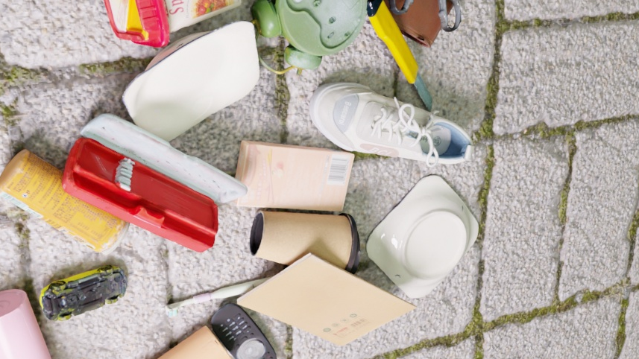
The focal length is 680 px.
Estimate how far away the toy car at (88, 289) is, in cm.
83.6
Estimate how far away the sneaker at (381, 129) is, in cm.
90.9
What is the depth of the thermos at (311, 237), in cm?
91.1
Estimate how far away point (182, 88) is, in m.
0.757
